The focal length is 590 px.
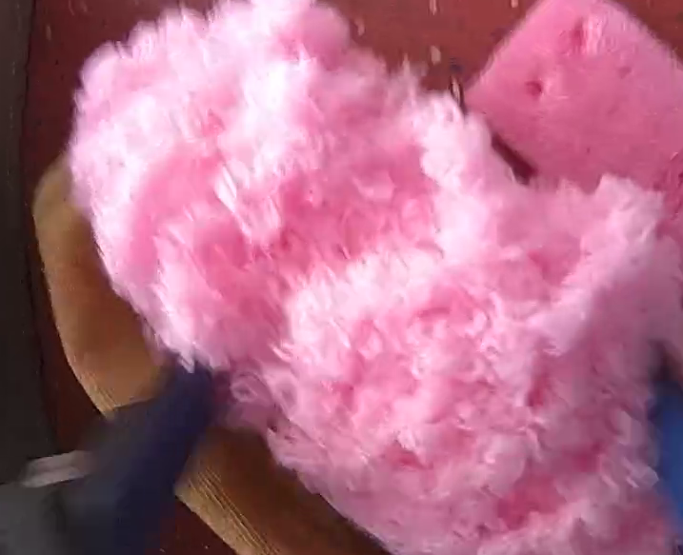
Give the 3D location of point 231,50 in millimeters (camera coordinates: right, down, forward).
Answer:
(-21, -40, 100)

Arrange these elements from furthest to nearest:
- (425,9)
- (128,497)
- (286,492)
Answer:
(425,9) → (286,492) → (128,497)

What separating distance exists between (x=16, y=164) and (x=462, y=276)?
0.162 m

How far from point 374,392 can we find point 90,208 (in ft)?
0.212

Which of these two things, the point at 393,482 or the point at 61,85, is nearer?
the point at 393,482

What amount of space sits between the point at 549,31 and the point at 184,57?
0.080 m

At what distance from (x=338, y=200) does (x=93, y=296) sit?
0.070 metres

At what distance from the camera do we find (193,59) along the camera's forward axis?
0.100 metres

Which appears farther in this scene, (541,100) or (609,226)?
(541,100)

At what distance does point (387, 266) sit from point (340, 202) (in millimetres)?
12

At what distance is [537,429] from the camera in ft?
0.271

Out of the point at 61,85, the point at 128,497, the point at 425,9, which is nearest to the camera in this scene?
the point at 128,497

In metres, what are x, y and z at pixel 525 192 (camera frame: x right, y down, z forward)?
(0.029, -0.013, 0.087)

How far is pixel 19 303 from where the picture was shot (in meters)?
0.179

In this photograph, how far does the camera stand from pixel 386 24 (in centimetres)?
14.5

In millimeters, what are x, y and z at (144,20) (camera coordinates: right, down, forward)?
(-63, -76, 162)

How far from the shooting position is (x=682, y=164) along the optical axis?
115 mm

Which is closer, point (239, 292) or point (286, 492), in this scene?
point (239, 292)

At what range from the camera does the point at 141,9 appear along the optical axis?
0.161 metres

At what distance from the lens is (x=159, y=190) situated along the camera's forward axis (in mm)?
93

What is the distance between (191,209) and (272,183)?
1.4 cm

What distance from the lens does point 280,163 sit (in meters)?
0.089

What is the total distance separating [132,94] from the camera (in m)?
0.102
